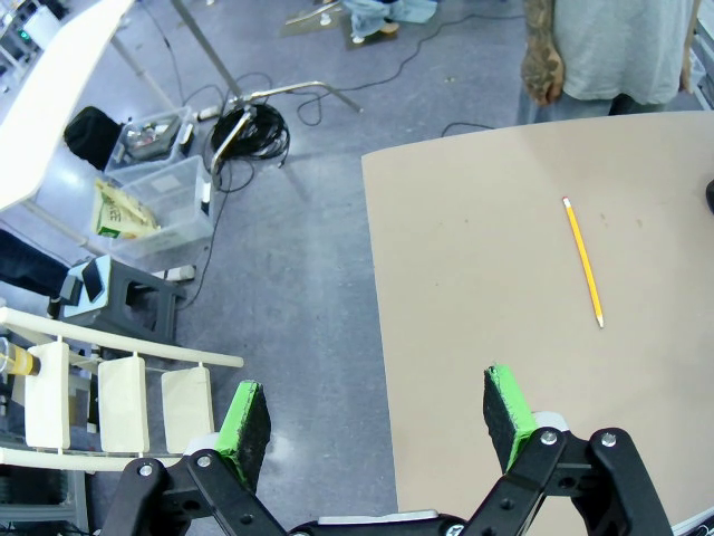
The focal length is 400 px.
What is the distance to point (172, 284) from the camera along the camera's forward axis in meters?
1.660

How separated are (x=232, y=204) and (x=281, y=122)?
1.587 ft

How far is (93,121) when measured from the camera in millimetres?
1824

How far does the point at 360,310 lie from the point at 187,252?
0.867 meters

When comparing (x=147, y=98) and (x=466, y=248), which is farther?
(x=147, y=98)

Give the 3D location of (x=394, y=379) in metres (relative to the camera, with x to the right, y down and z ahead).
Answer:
(0.045, 0.125, 0.466)

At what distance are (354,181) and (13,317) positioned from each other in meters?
1.335

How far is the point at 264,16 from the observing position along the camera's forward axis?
231.3 centimetres

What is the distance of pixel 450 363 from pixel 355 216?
3.873ft

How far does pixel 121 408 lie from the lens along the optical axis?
106.1 cm

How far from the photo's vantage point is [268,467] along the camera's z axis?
4.263ft

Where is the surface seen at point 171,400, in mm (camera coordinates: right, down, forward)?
(-652, 448, 1276)

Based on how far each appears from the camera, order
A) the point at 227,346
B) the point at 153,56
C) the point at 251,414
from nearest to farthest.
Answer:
the point at 251,414 < the point at 227,346 < the point at 153,56

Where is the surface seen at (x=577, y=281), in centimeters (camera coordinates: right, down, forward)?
(27.4, 1.1, 45.1)

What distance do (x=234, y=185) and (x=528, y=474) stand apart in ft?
6.183

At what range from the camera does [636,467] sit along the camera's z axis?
2.87 inches

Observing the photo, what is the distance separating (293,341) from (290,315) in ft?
0.332

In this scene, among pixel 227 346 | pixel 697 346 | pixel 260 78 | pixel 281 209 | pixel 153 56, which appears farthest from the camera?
pixel 153 56

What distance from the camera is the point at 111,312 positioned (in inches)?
48.13

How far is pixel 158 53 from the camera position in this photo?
8.551ft

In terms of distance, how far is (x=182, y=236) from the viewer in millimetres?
1706

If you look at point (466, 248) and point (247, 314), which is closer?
point (466, 248)
